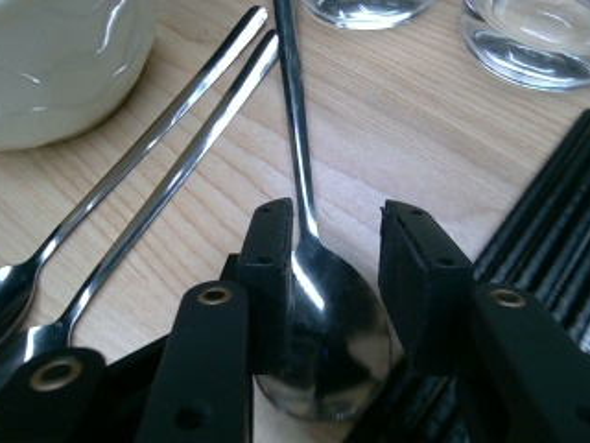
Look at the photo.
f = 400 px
Query: I'm wondering how far the black chopsticks seen at (579, 213) is from the point at (434, 37). I need it in cm.
Result: Approximately 8.6 cm
Query: I'm wondering how far the point at (41, 322) is from the point at (323, 397). I need it in cm.
Result: Approximately 9.4 cm
Query: I'm wondering how far the point at (447, 39) is from the point at (118, 133). I need it in cm.
Result: Approximately 13.2 cm
Query: I'm wondering how far the point at (170, 76) is from the point at (496, 270). I need it in cm.
Result: Approximately 14.1 cm
Query: What distance is the black chopsticks seen at (579, 213) from the camera at (cm)?
Result: Approximately 11.5 cm
Query: What's the camera depth reading for the point at (170, 76) (cm)?
Result: Approximately 16.5 cm
Query: Where along the depth axis is the point at (434, 37), counting from the camera (cm)?
Result: Approximately 15.5 cm
Query: Could you estimate how far the point at (447, 39) is from the camera (cm)?
Result: Approximately 15.4 cm
